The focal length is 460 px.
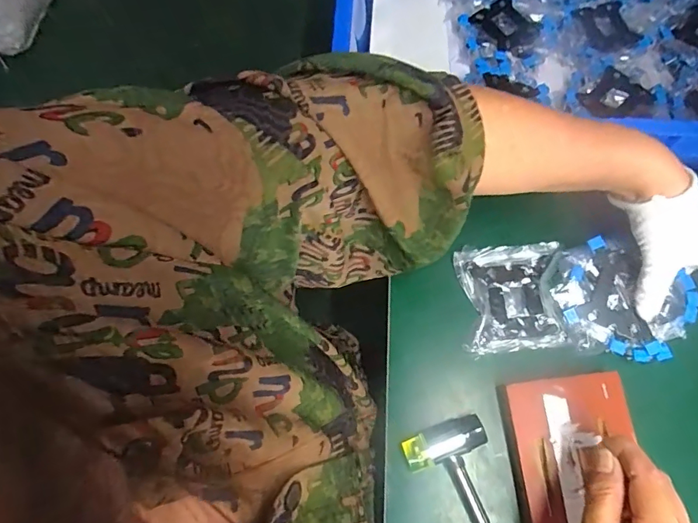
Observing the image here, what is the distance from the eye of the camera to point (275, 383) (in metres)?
0.290

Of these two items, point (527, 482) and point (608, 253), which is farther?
point (608, 253)

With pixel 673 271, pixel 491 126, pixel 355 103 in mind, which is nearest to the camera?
pixel 355 103

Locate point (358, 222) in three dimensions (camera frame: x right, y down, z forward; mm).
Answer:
(9, -34, 393)

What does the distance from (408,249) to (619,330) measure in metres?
0.219

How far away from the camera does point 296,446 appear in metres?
0.297

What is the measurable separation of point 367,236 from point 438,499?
242 mm

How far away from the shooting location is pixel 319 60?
0.332 meters

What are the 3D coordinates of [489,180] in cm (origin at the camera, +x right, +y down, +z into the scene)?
(11.4, -6.6, 36.4)

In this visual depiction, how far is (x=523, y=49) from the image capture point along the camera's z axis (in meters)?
0.565

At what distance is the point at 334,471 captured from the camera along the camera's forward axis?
0.330 metres

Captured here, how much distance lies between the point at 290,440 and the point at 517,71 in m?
0.505

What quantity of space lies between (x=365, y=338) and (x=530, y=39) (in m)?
0.523

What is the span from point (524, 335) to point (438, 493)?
163 millimetres

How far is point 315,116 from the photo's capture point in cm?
29.0

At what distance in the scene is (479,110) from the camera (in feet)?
1.102

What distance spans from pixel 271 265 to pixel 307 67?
0.145 metres

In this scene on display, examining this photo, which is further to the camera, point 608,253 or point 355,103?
point 608,253

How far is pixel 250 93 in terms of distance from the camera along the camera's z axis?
288 mm

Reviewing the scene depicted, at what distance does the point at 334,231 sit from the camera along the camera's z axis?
0.336m

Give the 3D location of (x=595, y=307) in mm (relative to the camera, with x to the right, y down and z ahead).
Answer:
(230, 43, 413)

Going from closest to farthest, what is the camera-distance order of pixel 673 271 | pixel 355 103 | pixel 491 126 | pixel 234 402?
pixel 234 402, pixel 355 103, pixel 491 126, pixel 673 271

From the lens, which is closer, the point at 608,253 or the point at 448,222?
the point at 448,222
